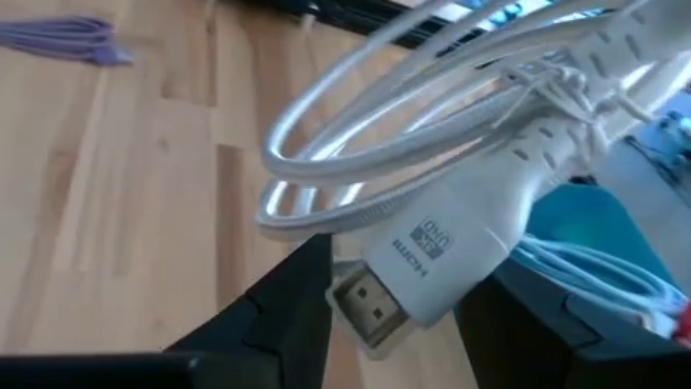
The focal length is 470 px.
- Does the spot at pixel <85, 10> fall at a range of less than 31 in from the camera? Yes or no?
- yes
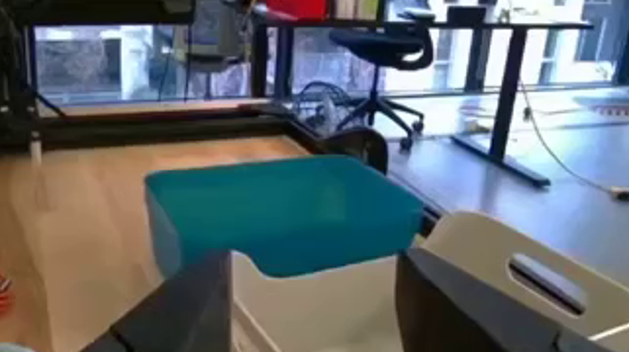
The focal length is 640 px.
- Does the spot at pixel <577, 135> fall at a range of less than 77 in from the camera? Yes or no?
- no
